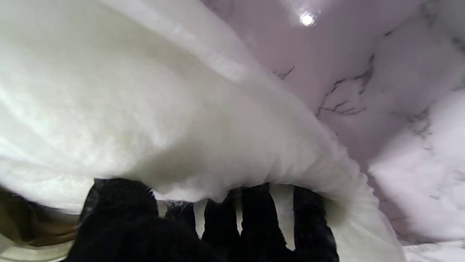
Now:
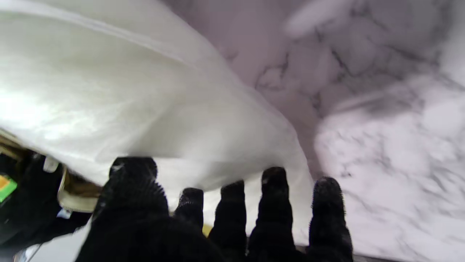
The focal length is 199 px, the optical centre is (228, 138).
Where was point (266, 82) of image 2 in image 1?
[337, 103]
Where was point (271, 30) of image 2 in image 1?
[347, 25]
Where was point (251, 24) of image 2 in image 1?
[316, 23]
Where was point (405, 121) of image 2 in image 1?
out of view
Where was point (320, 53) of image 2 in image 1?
[429, 46]
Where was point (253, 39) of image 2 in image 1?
[318, 44]
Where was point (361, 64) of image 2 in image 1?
out of view
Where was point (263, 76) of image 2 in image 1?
[331, 95]
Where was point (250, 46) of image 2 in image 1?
[314, 54]
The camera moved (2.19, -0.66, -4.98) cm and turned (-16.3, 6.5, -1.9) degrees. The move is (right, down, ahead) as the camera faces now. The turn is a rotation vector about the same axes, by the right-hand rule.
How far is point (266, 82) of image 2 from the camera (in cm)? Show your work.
In image 1: (337, 103)
Lens distortion: small
Corrected for the turn = (337, 103) rotated by (16.3, -6.5, 1.9) degrees = (320, 47)
Parallax in x = 320 − 266 = 54 px
Pixels from centre = 320 − 228 = 92 px
Depth = (focal length × move right − pixels from centre × move ahead) / parallax = (199 × 2.19 − 92 × (-4.98)) / 54 = (435.81 − (-458.16)) / 54 = 893.97 / 54 = 16.6 cm
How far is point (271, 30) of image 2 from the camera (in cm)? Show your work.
In image 1: (347, 25)
Lens distortion: small
Corrected for the turn = (347, 25) rotated by (16.3, -6.5, 1.9) degrees = (346, -50)
Parallax in y = -50 − 30 = -80 px
Pixels from centre = -50 − 138 = -188 px
Depth = (focal length × move down − pixels from centre × move ahead) / parallax = (199 × (-0.66) − (-188) × (-4.98)) / (-80) = (-131.34 − 936.24) / (-80) = -1067.58 / (-80) = 13.3 cm
